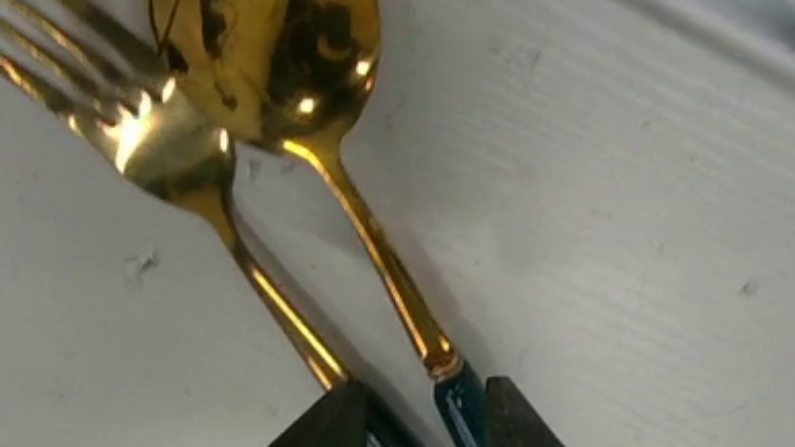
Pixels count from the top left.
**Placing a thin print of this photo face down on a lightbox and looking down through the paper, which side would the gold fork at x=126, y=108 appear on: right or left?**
Right.

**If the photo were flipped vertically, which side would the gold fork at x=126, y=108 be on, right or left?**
Left.

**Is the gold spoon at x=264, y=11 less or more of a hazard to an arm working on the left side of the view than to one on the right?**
More.

